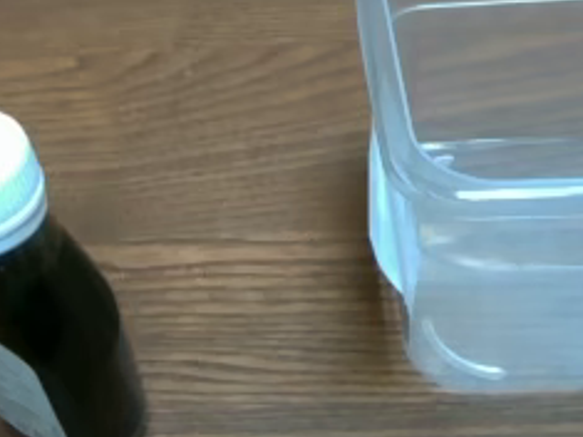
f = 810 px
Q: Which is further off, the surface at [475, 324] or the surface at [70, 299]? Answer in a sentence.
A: When the surface at [475, 324] and the surface at [70, 299] are compared by camera distance, the farther is the surface at [475, 324].
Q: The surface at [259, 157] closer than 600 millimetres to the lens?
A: yes
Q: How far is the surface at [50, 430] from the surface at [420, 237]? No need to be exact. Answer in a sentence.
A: Between the surface at [50, 430] and the surface at [420, 237], the distance is 114 millimetres.
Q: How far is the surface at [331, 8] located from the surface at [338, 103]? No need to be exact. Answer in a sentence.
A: The surface at [331, 8] and the surface at [338, 103] are 76 millimetres apart.
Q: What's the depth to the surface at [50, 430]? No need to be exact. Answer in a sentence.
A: In this image, the depth of the surface at [50, 430] is roughly 223 millimetres.
